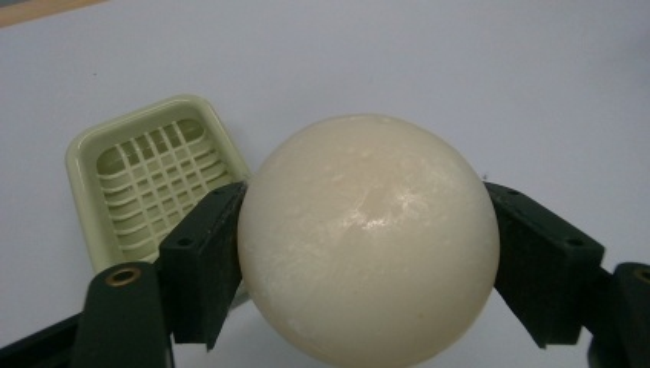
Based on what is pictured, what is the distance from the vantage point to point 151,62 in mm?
267

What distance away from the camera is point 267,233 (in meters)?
0.077

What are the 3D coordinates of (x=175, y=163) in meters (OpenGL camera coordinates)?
(-0.091, 0.013, -0.202)

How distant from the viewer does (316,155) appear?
0.265ft

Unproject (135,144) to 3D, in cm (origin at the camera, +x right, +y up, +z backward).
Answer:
(-11.7, 2.4, -20.4)

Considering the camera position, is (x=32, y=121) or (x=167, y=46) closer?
(x=32, y=121)

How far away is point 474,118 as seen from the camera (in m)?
0.248

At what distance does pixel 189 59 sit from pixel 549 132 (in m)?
0.285

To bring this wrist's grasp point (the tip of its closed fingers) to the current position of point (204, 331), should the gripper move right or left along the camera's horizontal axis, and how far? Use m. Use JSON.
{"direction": "left", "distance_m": 0.035}

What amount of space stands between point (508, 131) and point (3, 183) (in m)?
0.342

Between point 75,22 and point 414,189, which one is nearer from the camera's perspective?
point 414,189

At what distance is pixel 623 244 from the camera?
8.01 inches

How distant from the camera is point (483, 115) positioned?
250mm

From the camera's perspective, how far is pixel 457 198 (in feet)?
0.252

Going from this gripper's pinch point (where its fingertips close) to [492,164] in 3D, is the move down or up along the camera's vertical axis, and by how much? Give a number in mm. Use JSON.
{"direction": "up", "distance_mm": 21}

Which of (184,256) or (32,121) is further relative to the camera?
(32,121)

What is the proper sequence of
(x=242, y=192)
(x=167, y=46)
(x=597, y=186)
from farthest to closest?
(x=167, y=46) → (x=597, y=186) → (x=242, y=192)

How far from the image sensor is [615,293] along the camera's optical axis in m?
0.062

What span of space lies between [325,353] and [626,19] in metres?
0.424

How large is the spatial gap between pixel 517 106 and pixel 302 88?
6.57 inches

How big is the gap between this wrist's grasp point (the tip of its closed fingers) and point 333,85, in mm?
170

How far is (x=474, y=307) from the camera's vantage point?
0.245ft

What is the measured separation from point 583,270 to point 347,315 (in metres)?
0.048

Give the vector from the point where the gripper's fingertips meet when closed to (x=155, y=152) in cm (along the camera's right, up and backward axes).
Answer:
(-11.5, 2.7, -9.3)

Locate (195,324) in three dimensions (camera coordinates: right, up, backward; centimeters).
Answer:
(-2.7, -2.9, -6.9)

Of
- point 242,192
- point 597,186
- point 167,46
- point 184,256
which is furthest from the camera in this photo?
point 167,46

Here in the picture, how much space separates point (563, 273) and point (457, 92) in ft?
0.725
